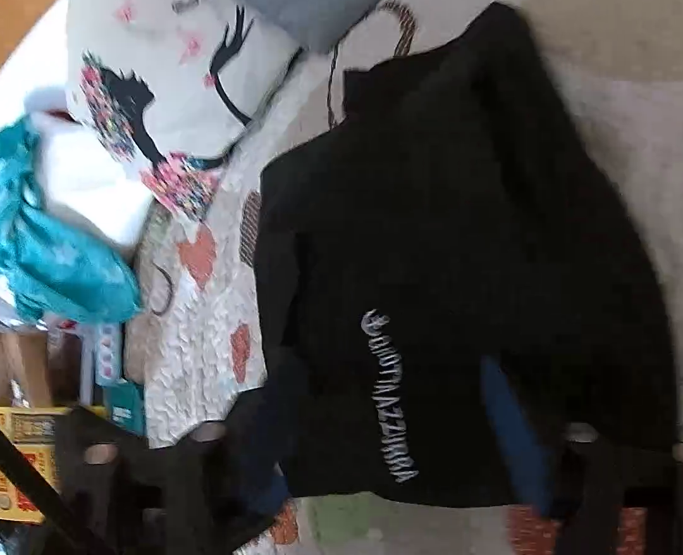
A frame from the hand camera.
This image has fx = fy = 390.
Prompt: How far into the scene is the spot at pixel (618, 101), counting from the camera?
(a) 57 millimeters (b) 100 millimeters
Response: b

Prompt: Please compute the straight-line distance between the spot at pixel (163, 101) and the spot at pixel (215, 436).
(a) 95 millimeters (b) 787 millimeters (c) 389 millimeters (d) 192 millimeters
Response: c

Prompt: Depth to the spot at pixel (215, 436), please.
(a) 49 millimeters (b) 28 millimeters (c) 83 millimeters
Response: c

